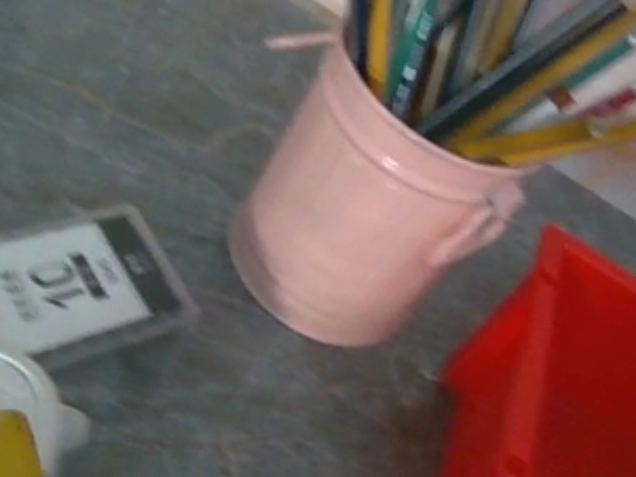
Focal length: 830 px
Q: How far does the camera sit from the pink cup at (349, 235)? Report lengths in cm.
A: 31.7 cm
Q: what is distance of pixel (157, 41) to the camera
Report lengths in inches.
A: 17.4 in
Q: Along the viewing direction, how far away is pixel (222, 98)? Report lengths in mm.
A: 435 mm
